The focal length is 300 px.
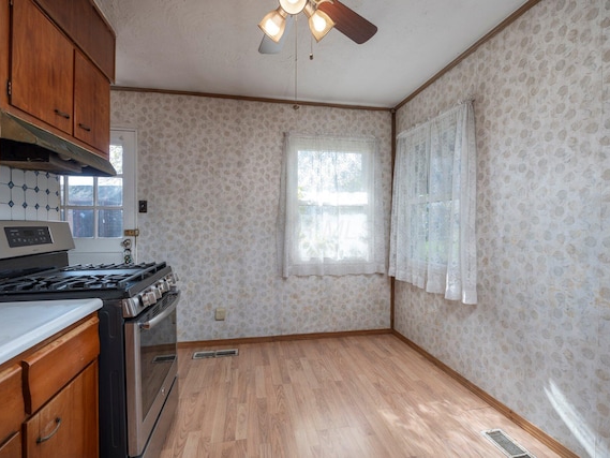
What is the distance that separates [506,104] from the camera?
6.31 ft

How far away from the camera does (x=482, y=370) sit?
83.9 inches

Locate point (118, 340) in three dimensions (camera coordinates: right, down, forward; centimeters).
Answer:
(-77, 46, 126)

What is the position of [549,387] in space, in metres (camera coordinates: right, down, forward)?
(1.34, 0.87, 1.65)

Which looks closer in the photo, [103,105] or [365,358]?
[103,105]

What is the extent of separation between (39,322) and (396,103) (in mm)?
3340

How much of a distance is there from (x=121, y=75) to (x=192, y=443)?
286 centimetres

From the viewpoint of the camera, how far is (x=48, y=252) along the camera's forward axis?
1762mm

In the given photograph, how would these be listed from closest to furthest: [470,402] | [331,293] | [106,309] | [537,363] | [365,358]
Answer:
[106,309] < [537,363] < [470,402] < [365,358] < [331,293]

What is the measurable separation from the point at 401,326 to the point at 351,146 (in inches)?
78.1

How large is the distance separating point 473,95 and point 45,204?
2.96m

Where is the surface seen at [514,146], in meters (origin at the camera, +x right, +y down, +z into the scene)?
(1.29, -0.51, 1.87)

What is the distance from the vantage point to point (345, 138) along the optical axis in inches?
125

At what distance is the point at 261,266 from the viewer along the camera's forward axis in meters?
3.10

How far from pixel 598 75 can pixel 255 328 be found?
307 centimetres

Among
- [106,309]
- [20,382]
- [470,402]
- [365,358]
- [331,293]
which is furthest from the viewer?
[331,293]

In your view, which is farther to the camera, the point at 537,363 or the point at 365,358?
the point at 365,358

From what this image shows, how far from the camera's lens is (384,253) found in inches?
130

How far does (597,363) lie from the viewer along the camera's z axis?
4.67ft

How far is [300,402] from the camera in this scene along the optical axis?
2.07 metres

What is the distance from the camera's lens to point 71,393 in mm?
1058

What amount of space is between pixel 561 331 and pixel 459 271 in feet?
2.33

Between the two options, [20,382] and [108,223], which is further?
[108,223]
